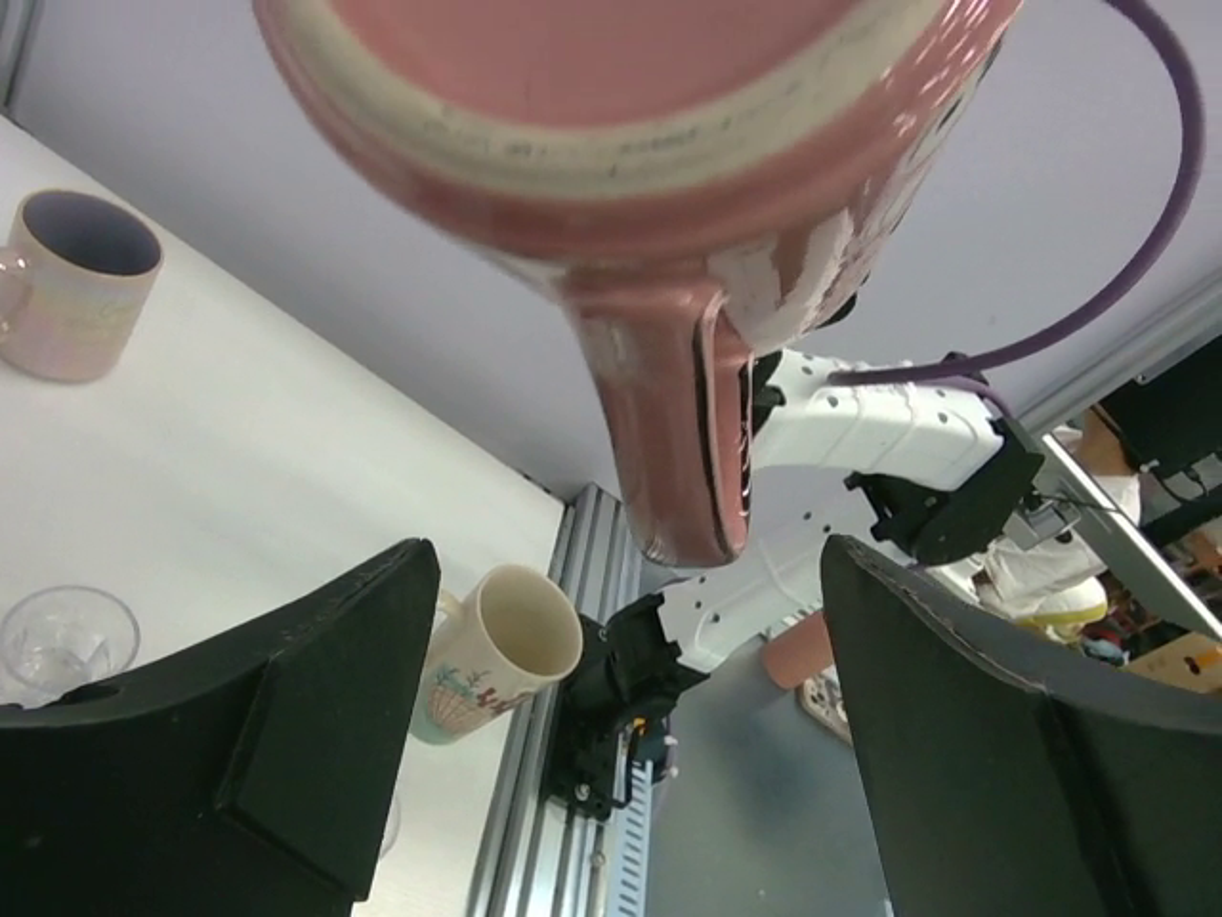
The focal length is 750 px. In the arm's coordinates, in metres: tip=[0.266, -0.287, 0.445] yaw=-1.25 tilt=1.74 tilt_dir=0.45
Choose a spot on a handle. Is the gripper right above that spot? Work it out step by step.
Handle: at (669, 362)
Spot straight below the gripper: below the picture
Gap right in the picture ≈ -0.032 m
Gap up in the picture ≈ -0.025 m (measured in the arm's xy plane; from this camera angle, the point appears above the landing spot)
Picture right, in the arm's axes = (cos(yaw), sin(yaw)) = (cos(-1.25), sin(-1.25)) = (0.315, -0.949)
Picture up, in the arm's axes = (-sin(yaw), cos(yaw)) = (0.949, 0.315)
Move = gap right · picture right + gap up · picture up = -0.032 · (0.315, -0.949) + (-0.025) · (0.949, 0.315) = (-0.034, 0.022) m
New position = tip + move = (0.266, -0.287) + (-0.034, 0.022) = (0.232, -0.265) m
Length of the move = √((-0.034)² + 0.022²) = 0.040 m
Lined up (within 0.02 m)? 0.040 ≥ 0.02, so no
